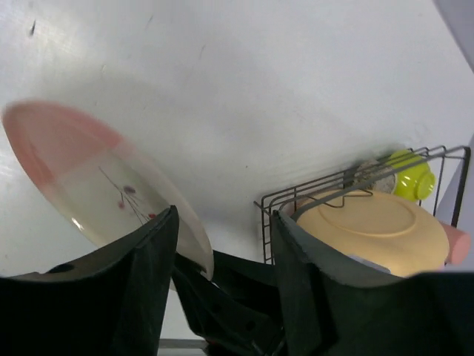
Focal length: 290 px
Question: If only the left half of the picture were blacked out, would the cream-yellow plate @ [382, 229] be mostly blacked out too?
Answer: No.

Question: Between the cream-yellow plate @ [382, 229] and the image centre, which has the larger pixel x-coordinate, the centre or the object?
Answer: The object.

